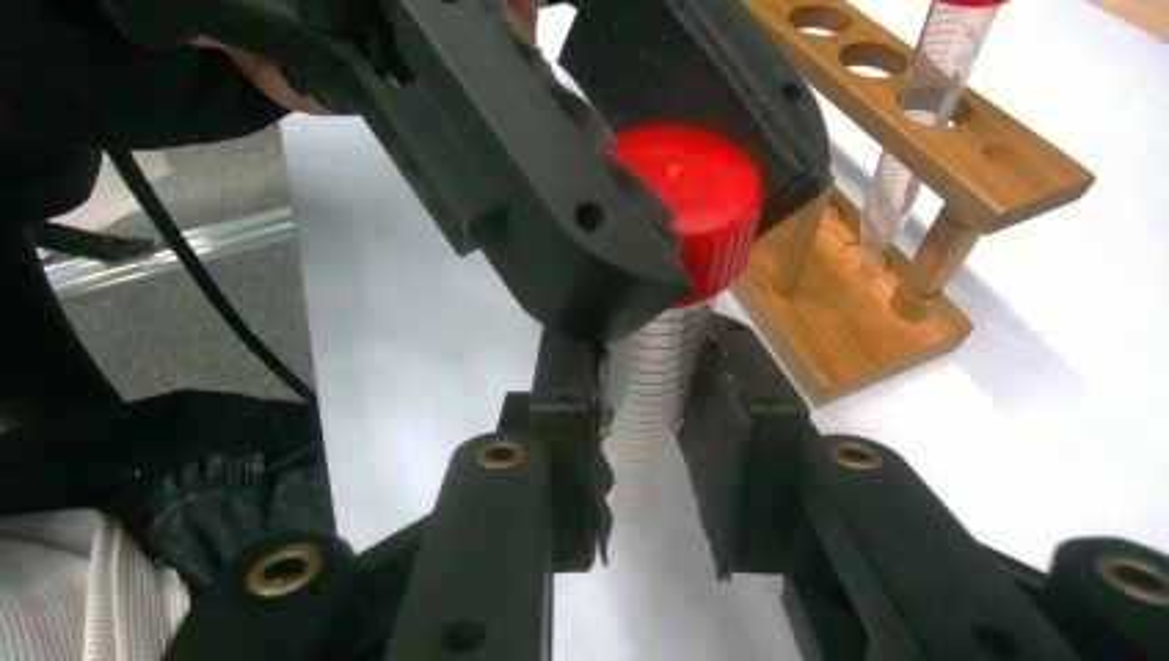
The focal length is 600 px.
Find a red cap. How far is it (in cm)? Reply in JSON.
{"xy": [698, 172], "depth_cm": 5.7}
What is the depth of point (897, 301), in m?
0.225
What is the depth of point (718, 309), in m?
0.252
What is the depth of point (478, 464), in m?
0.068
